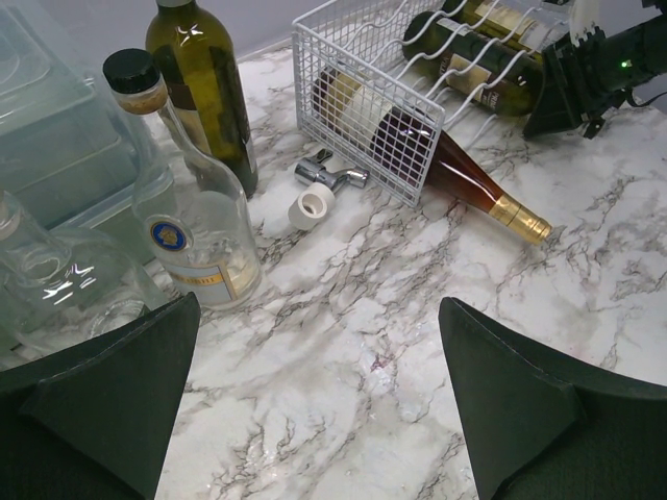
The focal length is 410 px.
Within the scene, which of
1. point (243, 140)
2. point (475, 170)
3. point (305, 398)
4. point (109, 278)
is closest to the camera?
point (109, 278)

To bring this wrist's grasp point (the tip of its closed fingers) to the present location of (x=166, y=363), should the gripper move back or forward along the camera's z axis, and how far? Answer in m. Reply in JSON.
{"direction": "back", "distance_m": 0.028}

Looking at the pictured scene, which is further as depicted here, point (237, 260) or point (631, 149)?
point (631, 149)

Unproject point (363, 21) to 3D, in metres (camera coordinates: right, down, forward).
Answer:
(0.046, -0.407, 0.705)

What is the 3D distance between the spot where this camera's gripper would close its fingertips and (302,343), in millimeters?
269

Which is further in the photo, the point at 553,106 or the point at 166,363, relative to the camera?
the point at 553,106

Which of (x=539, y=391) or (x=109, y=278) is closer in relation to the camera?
(x=539, y=391)

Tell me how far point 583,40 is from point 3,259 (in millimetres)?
567

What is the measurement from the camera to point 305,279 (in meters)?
0.444

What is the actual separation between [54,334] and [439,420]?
31.9cm

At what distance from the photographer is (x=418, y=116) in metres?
0.393

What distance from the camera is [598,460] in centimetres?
6.1

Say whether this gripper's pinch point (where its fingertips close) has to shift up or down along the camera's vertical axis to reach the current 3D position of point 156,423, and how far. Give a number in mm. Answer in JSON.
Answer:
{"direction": "down", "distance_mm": 29}

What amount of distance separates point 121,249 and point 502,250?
39.0 centimetres

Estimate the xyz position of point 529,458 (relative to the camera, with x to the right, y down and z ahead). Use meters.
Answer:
(0.038, 0.041, 0.081)

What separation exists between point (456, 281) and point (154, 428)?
1.254 ft

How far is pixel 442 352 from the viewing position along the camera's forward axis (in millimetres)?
407

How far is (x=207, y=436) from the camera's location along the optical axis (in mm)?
361

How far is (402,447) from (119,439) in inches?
12.37

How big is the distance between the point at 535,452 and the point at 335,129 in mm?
479

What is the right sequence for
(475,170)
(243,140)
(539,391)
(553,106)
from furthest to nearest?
(553,106) → (475,170) → (243,140) → (539,391)

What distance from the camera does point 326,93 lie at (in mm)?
491

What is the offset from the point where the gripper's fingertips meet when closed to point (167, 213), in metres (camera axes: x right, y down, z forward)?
(-0.116, -0.049, 0.144)

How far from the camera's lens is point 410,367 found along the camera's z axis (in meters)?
0.398

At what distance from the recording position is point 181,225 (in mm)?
298

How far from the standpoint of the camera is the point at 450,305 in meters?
0.139

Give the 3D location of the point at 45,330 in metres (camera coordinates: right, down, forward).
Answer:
(-0.198, 0.051, 0.275)
